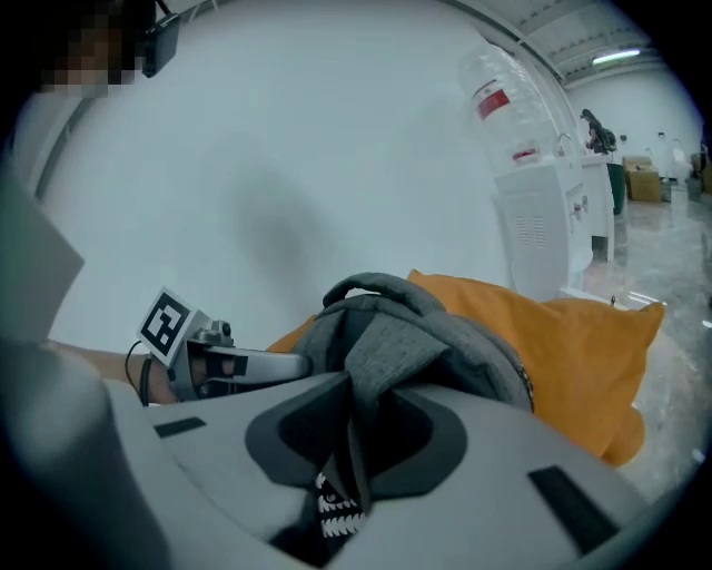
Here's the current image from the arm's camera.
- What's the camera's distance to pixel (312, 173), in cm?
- 43.8 cm
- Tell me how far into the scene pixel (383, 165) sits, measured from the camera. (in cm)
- 47.5 cm
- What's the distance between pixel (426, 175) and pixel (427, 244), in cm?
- 25.1 cm
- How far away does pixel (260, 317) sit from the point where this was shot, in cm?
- 49.1 cm
